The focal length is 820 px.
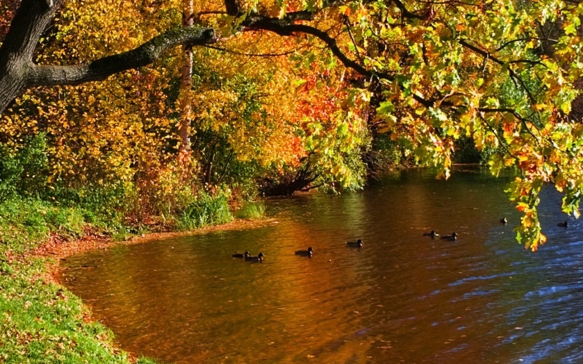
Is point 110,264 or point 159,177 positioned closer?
point 110,264

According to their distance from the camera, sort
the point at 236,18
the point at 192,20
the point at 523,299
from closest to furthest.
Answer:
the point at 236,18 < the point at 523,299 < the point at 192,20

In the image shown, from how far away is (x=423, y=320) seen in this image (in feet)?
42.4

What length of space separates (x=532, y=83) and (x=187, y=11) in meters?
15.0

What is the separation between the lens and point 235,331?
472 inches

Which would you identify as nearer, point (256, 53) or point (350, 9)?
point (350, 9)

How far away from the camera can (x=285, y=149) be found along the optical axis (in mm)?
22843

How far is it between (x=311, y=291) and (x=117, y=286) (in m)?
3.46

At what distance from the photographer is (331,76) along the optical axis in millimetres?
8628

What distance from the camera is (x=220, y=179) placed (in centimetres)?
2504

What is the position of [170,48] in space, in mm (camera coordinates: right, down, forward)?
(-1552, -1715, 10324)

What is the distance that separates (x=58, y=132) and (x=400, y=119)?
15.4 meters

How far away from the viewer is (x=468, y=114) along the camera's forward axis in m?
6.64

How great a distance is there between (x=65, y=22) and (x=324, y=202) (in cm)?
1165

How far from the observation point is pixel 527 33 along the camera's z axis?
714 centimetres

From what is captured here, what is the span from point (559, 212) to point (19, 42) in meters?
19.5

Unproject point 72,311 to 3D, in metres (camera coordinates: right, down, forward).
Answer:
(-3.09, 1.82, 11.48)

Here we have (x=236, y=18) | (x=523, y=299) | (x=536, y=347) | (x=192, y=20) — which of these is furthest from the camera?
(x=192, y=20)

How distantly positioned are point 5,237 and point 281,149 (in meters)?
8.37

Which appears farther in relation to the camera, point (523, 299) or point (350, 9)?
point (523, 299)

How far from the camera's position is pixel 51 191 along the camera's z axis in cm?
2064

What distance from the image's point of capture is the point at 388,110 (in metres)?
6.52

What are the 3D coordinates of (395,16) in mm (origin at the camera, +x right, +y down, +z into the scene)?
(955, -1531, 7519)
